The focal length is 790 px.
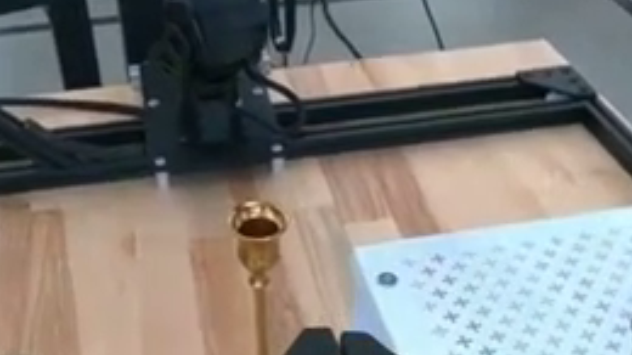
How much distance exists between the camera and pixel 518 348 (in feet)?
1.170

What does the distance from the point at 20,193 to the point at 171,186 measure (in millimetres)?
138

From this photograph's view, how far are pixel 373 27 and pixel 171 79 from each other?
2.341m

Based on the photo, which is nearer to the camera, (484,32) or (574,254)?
(574,254)

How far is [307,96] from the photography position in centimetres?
84.6

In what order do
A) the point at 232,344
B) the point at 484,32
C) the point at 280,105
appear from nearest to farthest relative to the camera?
the point at 232,344, the point at 280,105, the point at 484,32

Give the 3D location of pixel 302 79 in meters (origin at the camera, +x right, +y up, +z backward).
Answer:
(-0.017, 0.107, -0.879)

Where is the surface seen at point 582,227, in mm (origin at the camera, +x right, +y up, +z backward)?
(139, -27, -426)

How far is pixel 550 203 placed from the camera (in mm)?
701

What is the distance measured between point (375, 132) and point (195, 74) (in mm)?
181

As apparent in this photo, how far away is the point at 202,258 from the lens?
638 mm

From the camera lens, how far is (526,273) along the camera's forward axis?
39.7 cm

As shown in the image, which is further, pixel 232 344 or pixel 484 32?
pixel 484 32

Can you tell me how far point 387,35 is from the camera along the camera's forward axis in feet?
9.693

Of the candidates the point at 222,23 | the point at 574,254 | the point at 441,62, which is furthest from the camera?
the point at 441,62

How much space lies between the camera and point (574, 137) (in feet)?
2.579

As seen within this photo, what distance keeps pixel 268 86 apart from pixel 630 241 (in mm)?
430

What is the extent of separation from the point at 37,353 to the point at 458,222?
1.165 ft

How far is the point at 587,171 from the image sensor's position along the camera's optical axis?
2.427ft

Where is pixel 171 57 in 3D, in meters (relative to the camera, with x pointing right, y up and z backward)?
(-0.132, 0.108, -0.719)

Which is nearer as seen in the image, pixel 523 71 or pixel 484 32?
pixel 523 71

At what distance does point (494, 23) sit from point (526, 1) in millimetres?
244

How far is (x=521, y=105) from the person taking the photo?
80.6 centimetres
